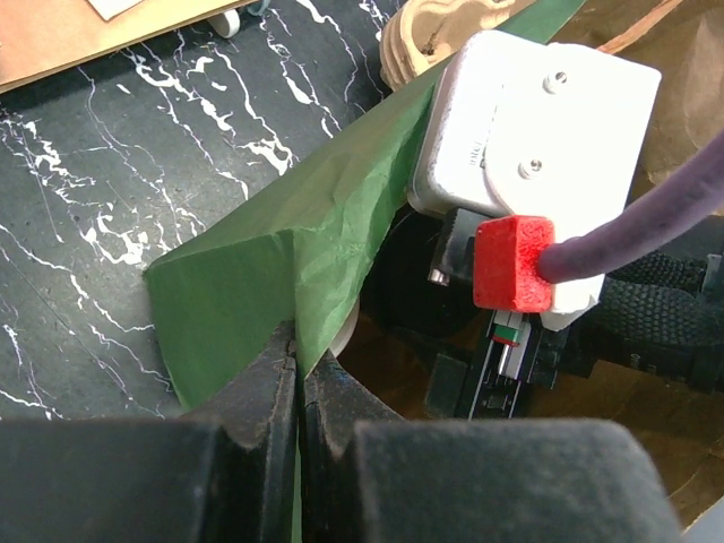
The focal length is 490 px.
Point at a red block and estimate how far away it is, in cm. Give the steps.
Location: (510, 289)
Edge pixels: (511, 310), (515, 216)
Size in the image = sqrt((515 - 511)^2 + (310 - 216)^2) = 94 px
Physical size: about 2.0 cm
Depth = focal length * physical size / size in the image = 490 * 2.0 / 94 = 10.4 cm
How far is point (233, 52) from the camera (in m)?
0.377
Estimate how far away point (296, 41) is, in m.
0.397
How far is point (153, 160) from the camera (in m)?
0.350
